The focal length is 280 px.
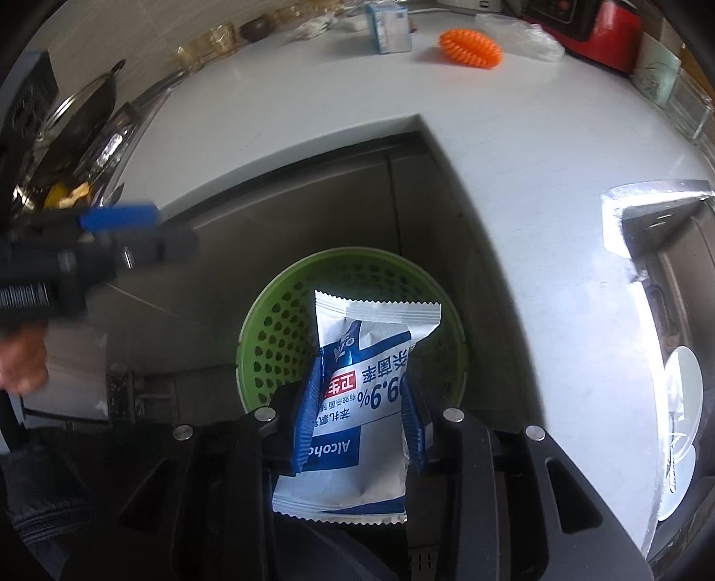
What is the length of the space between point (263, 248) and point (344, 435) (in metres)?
0.29

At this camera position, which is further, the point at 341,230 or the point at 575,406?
the point at 341,230

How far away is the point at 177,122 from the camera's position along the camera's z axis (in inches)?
11.74

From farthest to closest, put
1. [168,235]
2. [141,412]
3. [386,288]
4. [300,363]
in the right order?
1. [141,412]
2. [300,363]
3. [386,288]
4. [168,235]

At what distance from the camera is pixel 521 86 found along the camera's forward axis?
0.18 metres

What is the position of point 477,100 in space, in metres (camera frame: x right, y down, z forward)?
(0.107, -0.171, 0.182)

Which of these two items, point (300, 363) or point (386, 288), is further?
point (300, 363)

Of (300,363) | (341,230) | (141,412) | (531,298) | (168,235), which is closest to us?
(168,235)

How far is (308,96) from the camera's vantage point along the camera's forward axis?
225mm

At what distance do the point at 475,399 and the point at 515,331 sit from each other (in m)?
0.16

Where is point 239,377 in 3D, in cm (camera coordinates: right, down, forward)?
(-14.3, 10.2, 30.3)

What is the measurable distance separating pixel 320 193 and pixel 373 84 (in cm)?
12.9

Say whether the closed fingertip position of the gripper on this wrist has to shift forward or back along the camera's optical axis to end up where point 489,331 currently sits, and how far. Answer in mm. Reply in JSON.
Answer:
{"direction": "forward", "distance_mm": 61}

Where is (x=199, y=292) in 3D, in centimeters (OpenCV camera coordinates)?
(-26.3, -0.3, 40.6)

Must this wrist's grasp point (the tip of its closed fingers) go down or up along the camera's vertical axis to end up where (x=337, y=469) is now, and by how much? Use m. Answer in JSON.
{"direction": "down", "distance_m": 0.030}

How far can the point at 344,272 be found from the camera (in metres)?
0.37

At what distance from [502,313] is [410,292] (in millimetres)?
207

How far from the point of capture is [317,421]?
10.2 cm

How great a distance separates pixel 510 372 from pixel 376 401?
9.7cm

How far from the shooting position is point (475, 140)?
0.541ft

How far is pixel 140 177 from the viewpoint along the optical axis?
0.26 metres

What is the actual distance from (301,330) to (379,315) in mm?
327

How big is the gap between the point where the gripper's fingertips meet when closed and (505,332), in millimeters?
87

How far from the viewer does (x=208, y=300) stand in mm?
439

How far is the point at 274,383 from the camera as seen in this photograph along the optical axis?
362mm

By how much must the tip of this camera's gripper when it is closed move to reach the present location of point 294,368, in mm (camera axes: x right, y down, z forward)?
(-104, 85, 303)

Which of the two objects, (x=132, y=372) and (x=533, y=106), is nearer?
(x=533, y=106)
